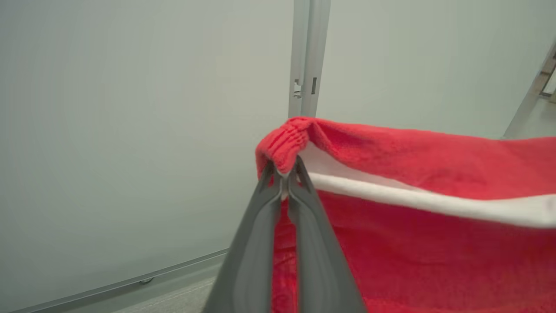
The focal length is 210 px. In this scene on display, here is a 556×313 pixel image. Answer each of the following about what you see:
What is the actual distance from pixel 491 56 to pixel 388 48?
1.547 ft

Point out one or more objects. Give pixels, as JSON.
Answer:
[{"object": "garment", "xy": [412, 243]}]

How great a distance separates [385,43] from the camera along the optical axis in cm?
43.7

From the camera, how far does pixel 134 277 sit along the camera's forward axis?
16.50 inches

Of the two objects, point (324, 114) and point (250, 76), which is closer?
point (250, 76)

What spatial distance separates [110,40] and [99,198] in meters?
0.232

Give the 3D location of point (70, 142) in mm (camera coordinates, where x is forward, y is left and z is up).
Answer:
(271, 276, 10)

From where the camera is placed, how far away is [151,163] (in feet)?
1.087

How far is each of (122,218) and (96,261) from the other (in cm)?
10.8

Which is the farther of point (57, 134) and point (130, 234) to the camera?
point (130, 234)

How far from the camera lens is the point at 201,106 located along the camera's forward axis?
1.073 ft

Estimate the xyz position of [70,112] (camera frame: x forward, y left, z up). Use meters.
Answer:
(0.257, 0.263, 0.047)

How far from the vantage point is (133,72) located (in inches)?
10.61

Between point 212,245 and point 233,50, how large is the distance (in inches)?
15.87

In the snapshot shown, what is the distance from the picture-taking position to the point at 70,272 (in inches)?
13.86

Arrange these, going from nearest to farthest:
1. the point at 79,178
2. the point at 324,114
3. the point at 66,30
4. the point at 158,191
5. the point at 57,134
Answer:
the point at 66,30
the point at 57,134
the point at 79,178
the point at 158,191
the point at 324,114

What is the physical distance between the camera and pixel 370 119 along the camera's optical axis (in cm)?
52.1

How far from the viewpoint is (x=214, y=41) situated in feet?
0.969
